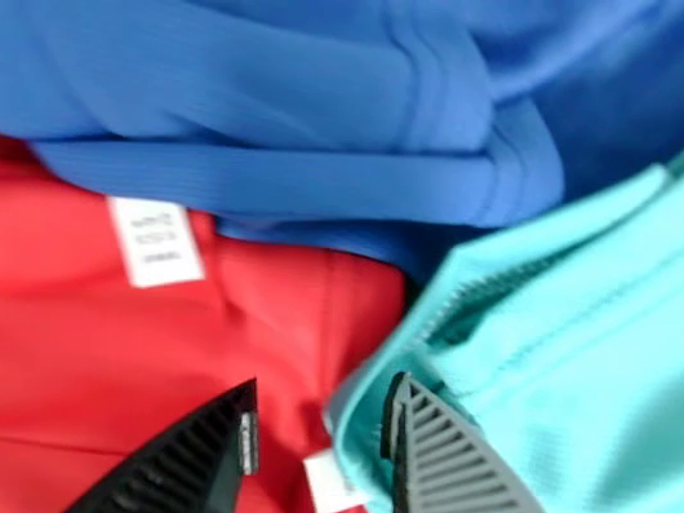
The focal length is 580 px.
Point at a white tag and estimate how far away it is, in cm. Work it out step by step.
Position in the image: (156, 242)
Opposite edges: (147, 200), (168, 284)
Apparent size = sqrt((168 - 147)^2 + (284 - 200)^2) = 87 px
Actual size ≈ 1.6 cm
Distance = focal length * actual size / apparent size = 580 * 1.6 / 87 = 10.7 cm
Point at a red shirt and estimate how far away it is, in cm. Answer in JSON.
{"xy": [43, 387], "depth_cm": 12.4}
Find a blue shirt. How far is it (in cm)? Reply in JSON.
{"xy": [262, 104], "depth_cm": 9.7}
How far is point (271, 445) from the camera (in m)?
0.14
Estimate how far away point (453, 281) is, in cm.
11.4
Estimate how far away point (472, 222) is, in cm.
10.9
